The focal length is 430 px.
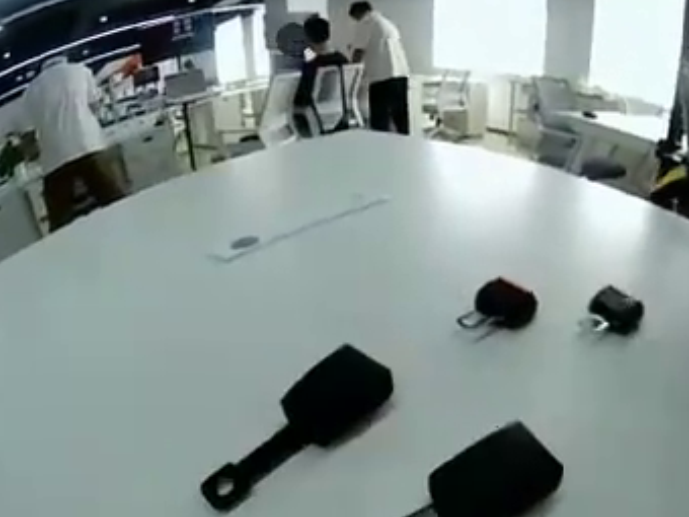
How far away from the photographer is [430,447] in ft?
0.869

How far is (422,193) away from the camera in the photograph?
0.701 m

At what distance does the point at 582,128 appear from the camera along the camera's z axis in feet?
6.972

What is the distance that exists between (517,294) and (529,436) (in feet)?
0.570

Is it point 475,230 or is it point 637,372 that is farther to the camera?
point 475,230

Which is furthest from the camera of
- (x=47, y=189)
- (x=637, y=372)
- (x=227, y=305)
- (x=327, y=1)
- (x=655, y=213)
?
(x=327, y=1)

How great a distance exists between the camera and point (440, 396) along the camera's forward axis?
0.306 m

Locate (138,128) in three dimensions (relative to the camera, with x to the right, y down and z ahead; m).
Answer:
(-1.566, -1.070, 2.942)

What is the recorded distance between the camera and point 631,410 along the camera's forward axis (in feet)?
0.879

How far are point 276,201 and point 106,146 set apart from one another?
2.508 m

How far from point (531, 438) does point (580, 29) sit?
4448 millimetres

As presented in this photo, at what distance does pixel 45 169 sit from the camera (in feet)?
7.419

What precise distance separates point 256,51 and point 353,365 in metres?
4.979

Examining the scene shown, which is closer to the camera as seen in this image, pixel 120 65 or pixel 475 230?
pixel 475 230

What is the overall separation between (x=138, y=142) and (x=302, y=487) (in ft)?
10.631

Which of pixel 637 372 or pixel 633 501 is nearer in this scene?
pixel 633 501

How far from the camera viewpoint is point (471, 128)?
4247 millimetres

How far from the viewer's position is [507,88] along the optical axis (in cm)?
401.2

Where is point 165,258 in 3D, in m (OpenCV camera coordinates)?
(-0.256, -0.010, 0.579)

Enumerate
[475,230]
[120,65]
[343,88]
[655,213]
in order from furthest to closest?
[120,65]
[343,88]
[655,213]
[475,230]

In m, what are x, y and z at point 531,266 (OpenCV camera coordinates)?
(0.219, 0.003, 0.472)

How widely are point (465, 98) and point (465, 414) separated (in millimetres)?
4354

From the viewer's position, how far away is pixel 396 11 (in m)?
4.339
